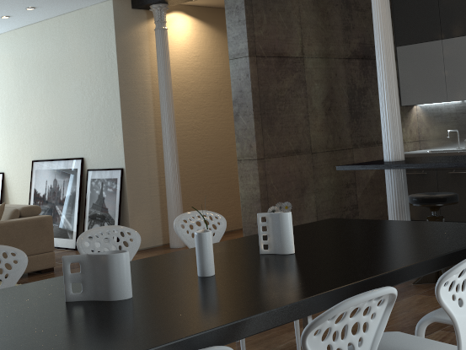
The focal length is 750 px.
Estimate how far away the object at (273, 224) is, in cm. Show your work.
Opposite edges: (278, 202), (278, 254)
Actual span: about 23.6 cm
Span in the image = 254 - 202 = 52 px
Depth = focal length * actual span / span in the image = 750 * 23.6 / 52 = 340.4 cm
